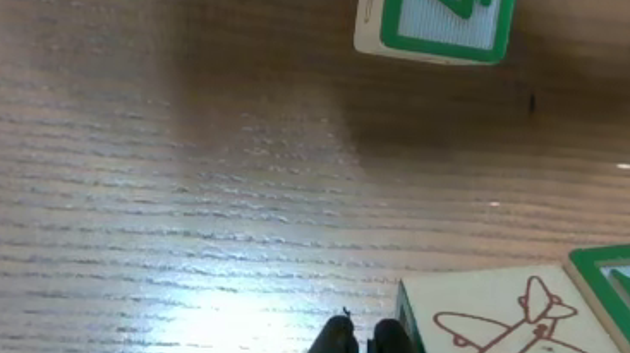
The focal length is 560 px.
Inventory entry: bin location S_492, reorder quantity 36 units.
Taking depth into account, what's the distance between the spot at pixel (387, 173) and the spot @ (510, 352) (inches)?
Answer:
3.0 inches
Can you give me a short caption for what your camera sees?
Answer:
Toy blocks with printed designs rest on a brown wood-grain surface near the gripper's dark tips.
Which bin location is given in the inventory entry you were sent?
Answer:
The bin location is S_492.
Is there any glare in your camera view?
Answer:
Yes, a bright patch of light reflects off the surface at the lower left.
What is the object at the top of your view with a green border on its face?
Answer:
It looks like a toy block with a green-framed picture on it.
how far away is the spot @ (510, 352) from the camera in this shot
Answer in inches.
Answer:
3.3 inches
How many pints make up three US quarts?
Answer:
Three US quarts make six US pints.
